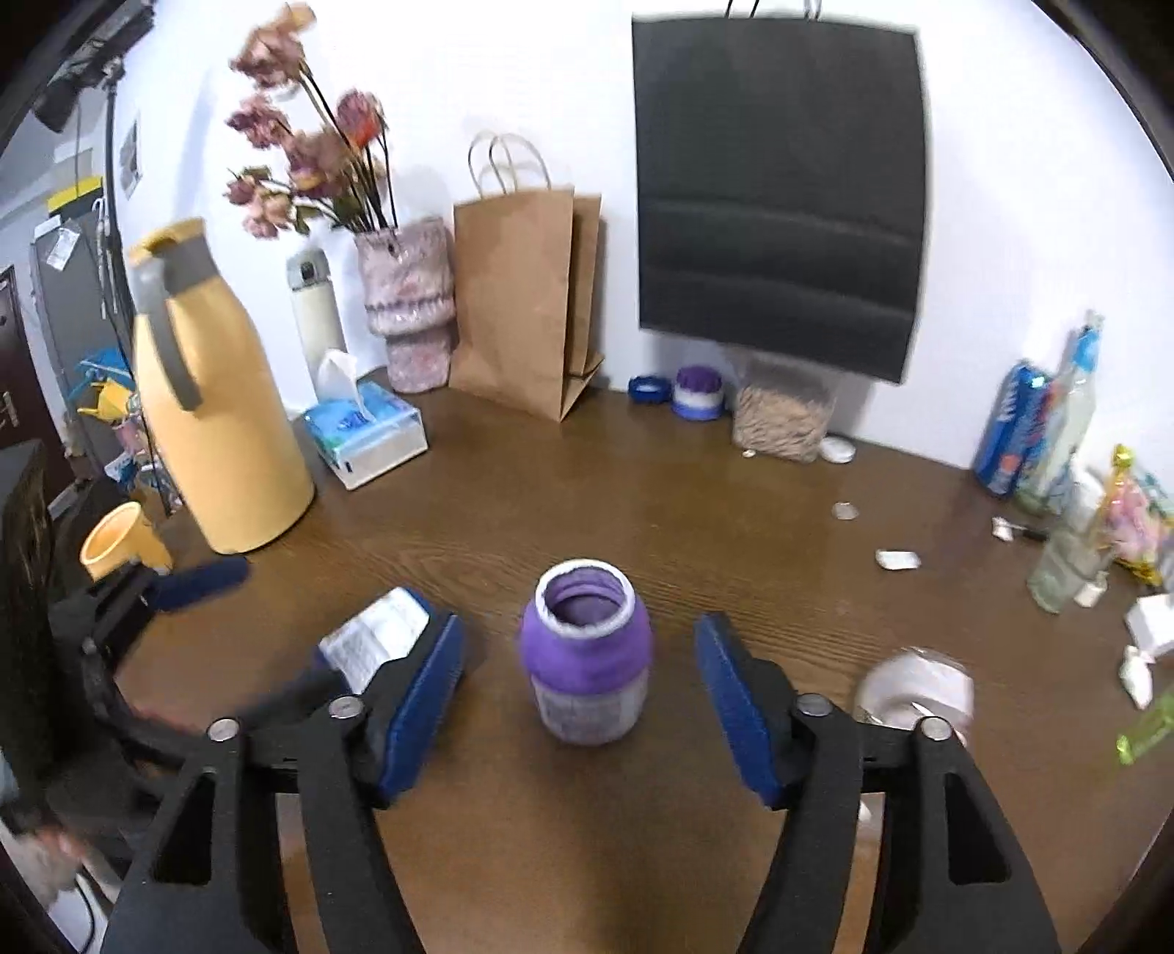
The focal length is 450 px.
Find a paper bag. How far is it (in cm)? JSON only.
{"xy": [524, 301], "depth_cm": 47.4}
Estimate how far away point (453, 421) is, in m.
0.527
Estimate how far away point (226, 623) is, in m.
0.284
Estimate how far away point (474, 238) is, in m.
0.482
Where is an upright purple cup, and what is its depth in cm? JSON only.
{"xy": [588, 653], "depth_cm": 17.8}
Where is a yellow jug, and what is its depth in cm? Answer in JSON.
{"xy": [212, 411], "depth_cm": 27.5}
